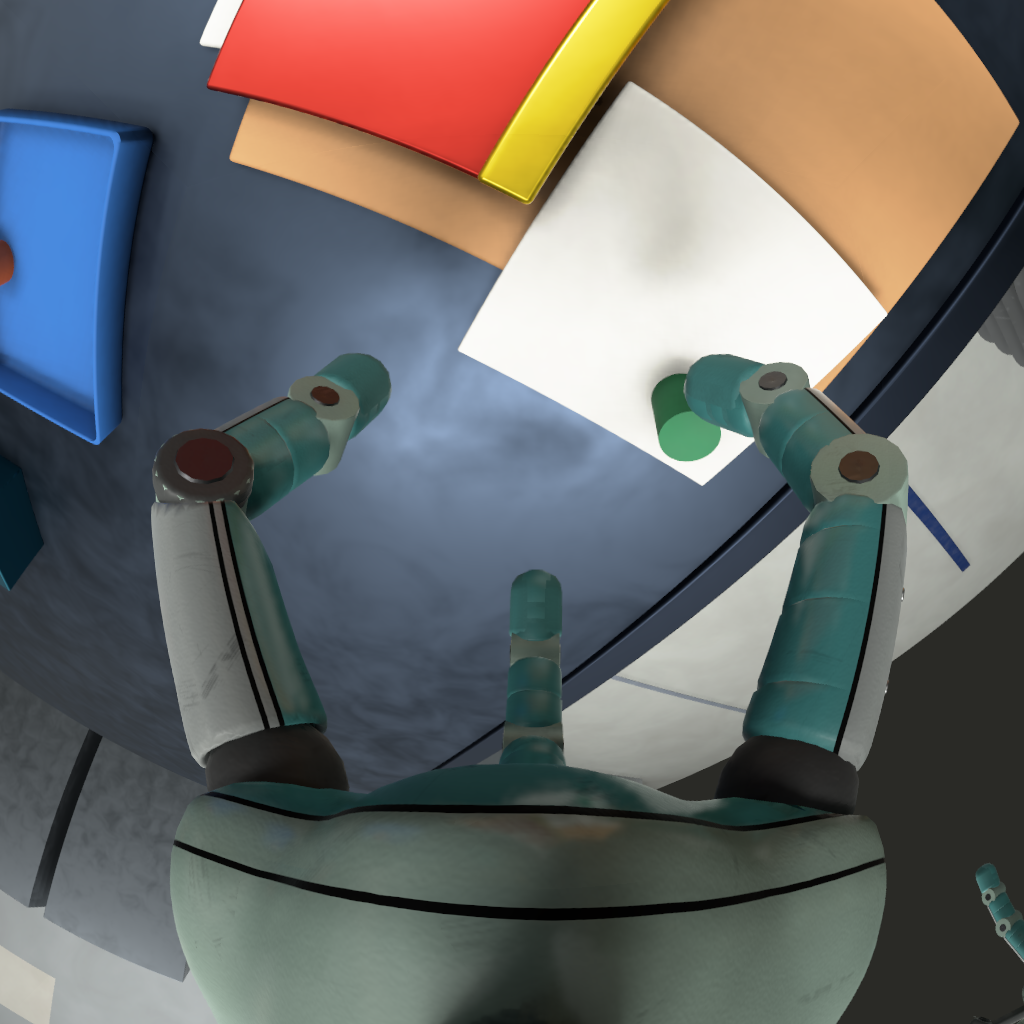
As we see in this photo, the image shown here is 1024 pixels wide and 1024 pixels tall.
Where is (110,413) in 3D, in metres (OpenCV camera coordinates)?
(-0.196, -0.048, 0.174)

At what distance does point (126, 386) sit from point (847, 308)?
31.1 centimetres

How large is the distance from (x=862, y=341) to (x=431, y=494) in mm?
196

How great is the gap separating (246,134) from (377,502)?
0.17m

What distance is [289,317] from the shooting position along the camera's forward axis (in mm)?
160

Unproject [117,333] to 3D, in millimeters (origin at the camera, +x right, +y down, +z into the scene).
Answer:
(-175, -79, 152)

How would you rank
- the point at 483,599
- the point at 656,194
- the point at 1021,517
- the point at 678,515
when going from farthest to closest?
the point at 1021,517
the point at 483,599
the point at 678,515
the point at 656,194

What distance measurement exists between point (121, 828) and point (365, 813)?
6.091 ft

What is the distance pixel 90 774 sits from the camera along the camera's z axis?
1.00 meters

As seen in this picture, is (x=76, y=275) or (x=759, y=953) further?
(x=76, y=275)

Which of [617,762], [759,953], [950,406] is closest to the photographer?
[759,953]

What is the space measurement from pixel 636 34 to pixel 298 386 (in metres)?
0.12

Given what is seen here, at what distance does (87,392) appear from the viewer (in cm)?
17.5

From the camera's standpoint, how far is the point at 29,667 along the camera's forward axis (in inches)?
19.96

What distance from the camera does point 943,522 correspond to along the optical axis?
124.4 centimetres

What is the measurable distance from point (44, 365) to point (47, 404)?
2.3 cm

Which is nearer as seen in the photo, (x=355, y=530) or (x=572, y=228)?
(x=572, y=228)

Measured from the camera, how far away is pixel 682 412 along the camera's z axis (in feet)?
0.48

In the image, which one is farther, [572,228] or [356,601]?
[356,601]

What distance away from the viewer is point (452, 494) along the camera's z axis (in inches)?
8.43

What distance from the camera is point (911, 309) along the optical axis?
0.14 meters

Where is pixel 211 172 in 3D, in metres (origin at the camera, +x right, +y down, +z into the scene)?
(-0.109, -0.123, 0.119)

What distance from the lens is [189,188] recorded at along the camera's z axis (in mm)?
122
